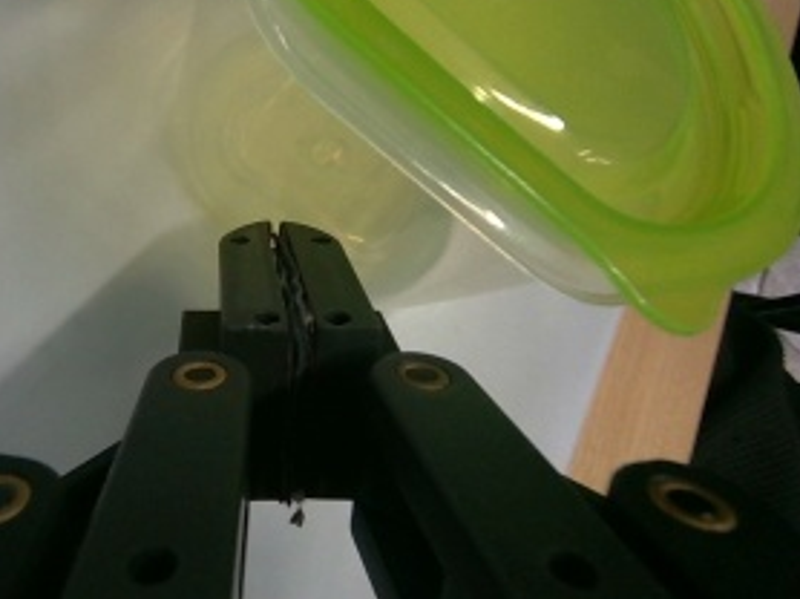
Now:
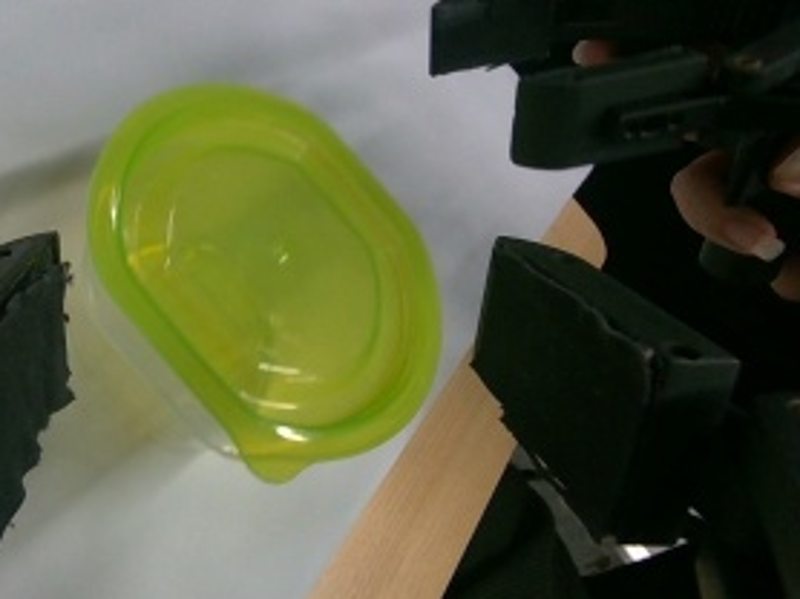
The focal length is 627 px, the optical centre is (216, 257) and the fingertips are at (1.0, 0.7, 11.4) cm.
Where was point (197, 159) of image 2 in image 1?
out of view
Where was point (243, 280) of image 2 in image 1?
out of view
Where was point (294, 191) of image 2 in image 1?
out of view
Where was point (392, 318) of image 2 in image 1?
[694, 47]
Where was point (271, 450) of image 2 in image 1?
[667, 275]
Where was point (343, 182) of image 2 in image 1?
out of view
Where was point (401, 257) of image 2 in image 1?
out of view
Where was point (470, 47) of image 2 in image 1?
out of view
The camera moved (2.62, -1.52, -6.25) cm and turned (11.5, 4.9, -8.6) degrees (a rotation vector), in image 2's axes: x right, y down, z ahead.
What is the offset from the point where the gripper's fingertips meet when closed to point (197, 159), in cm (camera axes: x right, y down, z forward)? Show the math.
In image 1: out of view, so can't triangulate
Estimated depth ~ 16.5 cm
Right of the camera = (x - centre x) * depth / focal length = (197 - 216) * 16.5 / 627 = -0.5 cm
Down from the camera = (y - centre y) * depth / focal length = (159 - 257) * 16.5 / 627 = -2.6 cm
From the fingertips = (right, down, depth) - fingertips = (-0.5, -2.6, 16.5) - (1.0, 0.7, 11.4) = (-1.5, -3.3, 5.1) cm
If I closed now, would that point be between the fingertips? no
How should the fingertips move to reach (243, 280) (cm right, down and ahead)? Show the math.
In image 1: out of view, so can't triangulate
Estimated depth ~ 15.6 cm
Right of the camera = (x - centre x) * depth / focal length = (243 - 216) * 15.6 / 627 = 0.7 cm
Down from the camera = (y - centre y) * depth / focal length = (280 - 257) * 15.6 / 627 = 0.6 cm
From the fingertips = (right, down, depth) - fingertips = (0.7, 0.6, 15.6) - (1.0, 0.7, 11.4) = (-0.3, -0.1, 4.2) cm
If I closed now, would that point be between the fingertips? no
